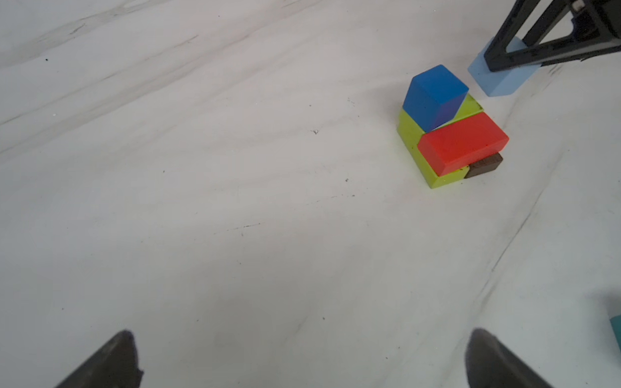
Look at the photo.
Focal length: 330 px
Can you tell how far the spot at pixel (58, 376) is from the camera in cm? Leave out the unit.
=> 20.3
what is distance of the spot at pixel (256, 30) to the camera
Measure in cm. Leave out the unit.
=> 36.2
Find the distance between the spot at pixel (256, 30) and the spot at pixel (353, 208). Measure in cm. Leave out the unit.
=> 22.9
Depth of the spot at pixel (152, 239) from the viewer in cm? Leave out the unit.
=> 24.4
